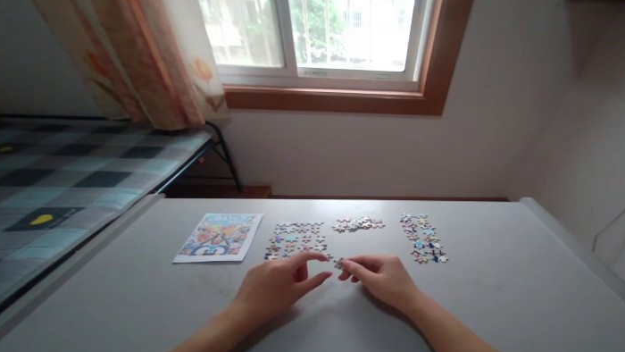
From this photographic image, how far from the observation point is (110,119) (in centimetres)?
133.1

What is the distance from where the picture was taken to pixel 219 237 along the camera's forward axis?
0.521m

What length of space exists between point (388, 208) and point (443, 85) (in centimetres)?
85.5

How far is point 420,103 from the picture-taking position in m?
1.176

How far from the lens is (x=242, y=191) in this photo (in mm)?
1523

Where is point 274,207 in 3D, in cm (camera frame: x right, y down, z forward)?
(-7.4, 8.7, 59.6)

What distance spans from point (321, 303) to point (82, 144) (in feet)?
3.780

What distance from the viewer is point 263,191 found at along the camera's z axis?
1.519 meters

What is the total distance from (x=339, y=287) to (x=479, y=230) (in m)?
0.301

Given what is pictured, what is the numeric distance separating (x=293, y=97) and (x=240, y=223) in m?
0.891

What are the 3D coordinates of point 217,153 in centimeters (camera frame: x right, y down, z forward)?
(-37.1, -10.5, 130.3)

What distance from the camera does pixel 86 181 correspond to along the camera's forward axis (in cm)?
95.1

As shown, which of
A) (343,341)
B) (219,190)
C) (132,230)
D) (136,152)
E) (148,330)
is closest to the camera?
(343,341)

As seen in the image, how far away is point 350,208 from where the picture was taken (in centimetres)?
57.8

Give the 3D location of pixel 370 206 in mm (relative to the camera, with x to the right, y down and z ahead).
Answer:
(121, 85, 580)

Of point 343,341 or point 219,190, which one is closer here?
point 343,341

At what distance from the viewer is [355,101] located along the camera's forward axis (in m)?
1.226

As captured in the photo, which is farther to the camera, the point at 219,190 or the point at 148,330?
the point at 219,190

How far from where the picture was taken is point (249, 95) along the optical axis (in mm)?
1269

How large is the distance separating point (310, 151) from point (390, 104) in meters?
0.441

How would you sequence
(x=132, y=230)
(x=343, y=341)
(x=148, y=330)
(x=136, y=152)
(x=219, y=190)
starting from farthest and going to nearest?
(x=219, y=190), (x=136, y=152), (x=132, y=230), (x=148, y=330), (x=343, y=341)

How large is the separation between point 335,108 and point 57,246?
1025mm
